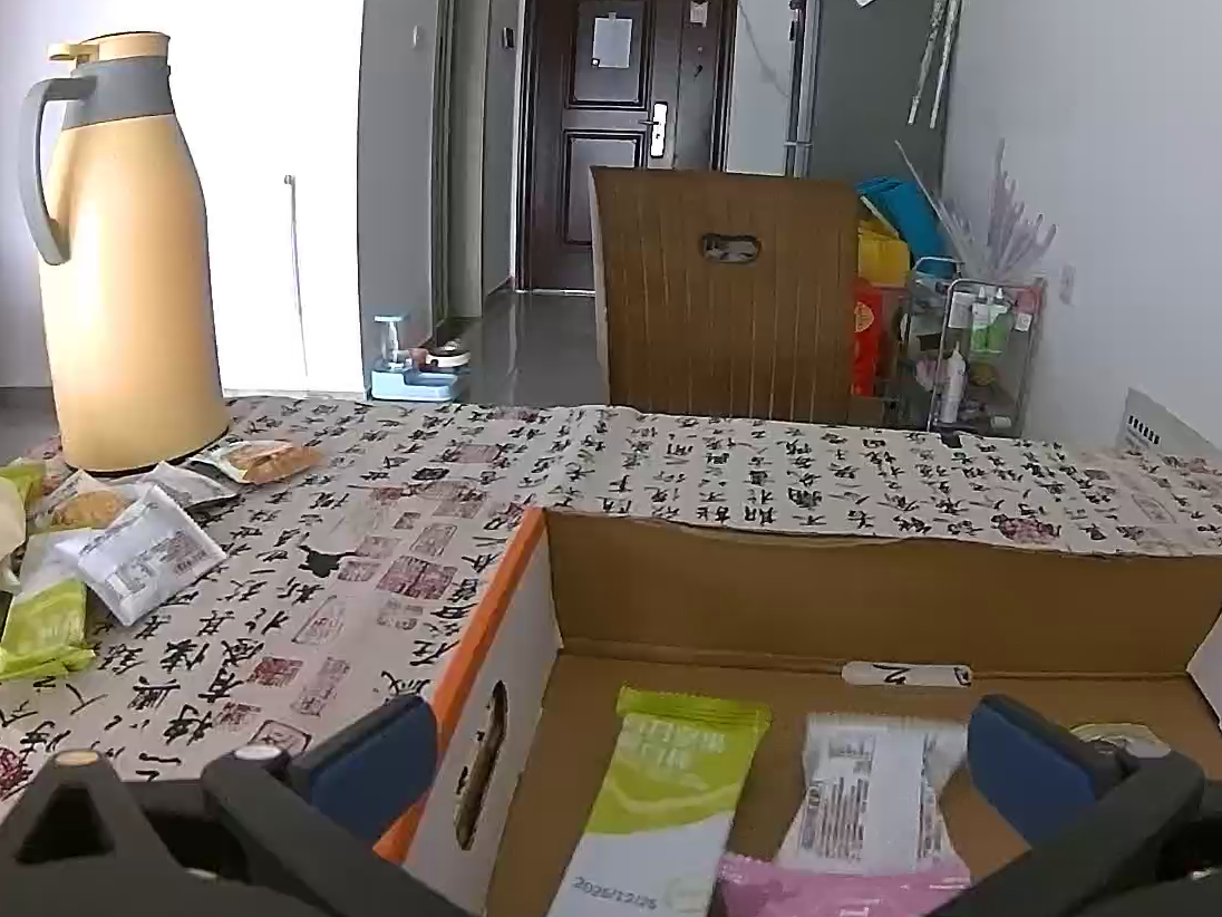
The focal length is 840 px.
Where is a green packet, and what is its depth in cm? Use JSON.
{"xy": [665, 810], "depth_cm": 24.5}
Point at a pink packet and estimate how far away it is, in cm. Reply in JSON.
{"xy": [831, 894], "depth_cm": 22.2}
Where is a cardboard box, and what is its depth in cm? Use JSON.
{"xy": [899, 578], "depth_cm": 33.1}
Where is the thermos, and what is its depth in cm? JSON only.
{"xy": [120, 253], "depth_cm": 43.3}
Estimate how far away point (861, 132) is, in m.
2.74
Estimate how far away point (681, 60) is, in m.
4.13
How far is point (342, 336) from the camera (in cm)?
255.9
